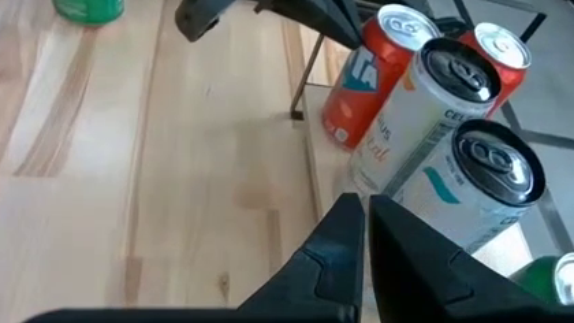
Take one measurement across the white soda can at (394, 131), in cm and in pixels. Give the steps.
Actual size ≈ 12.9 cm
Edge pixels: (347, 173), (481, 56)
Size in pixels = √((481 - 347)² + (173 - 56)²) = 178 px
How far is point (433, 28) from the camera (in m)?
0.351
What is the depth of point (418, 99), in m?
0.264
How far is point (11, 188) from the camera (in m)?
0.333
